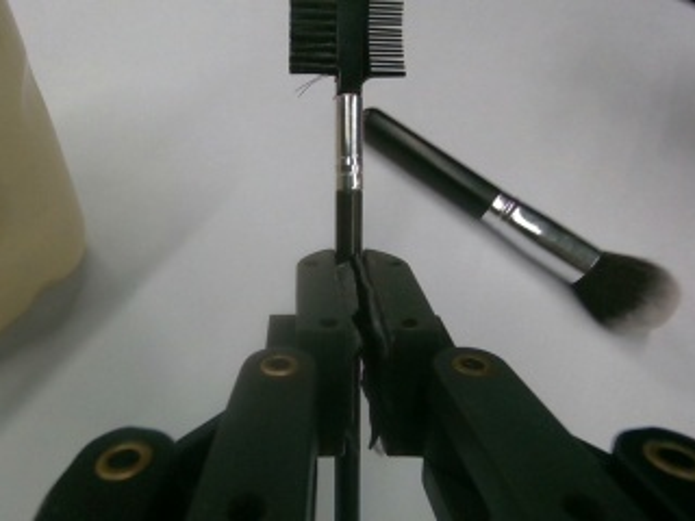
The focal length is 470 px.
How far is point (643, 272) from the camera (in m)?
0.198
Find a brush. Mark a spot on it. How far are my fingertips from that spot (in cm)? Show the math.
Where the fingertips would meet: at (344, 291), depth ≈ 11.4 cm
Brush: at (624, 289), depth ≈ 20.0 cm
Ahead = object depth - fingertip depth = 20.0 - 11.4 = 8.6 cm
Right of the fingertips ≈ 12.7 cm
Down from the fingertips ≈ 0.5 cm
Straight-line distance = sqrt(ahead^2 + right^2 + down^2) = sqrt(8.6^2 + 12.7^2 + 0.5^2) = 15.3 cm
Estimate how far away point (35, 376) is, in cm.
15.6
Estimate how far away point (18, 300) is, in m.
0.154
